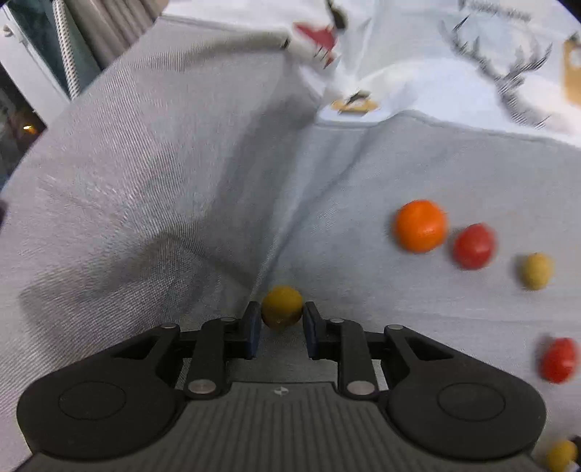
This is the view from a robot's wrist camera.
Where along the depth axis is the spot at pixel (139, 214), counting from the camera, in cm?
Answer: Maybe 10.6 centimetres.
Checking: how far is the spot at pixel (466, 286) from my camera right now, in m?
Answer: About 0.161 metres from the camera.
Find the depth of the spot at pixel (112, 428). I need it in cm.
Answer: 3.7 centimetres from the camera.
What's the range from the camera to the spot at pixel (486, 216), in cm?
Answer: That's 17.8 centimetres.
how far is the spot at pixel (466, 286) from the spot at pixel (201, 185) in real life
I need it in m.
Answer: Roughly 0.184 metres in a straight line.
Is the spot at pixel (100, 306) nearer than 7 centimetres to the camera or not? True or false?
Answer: false
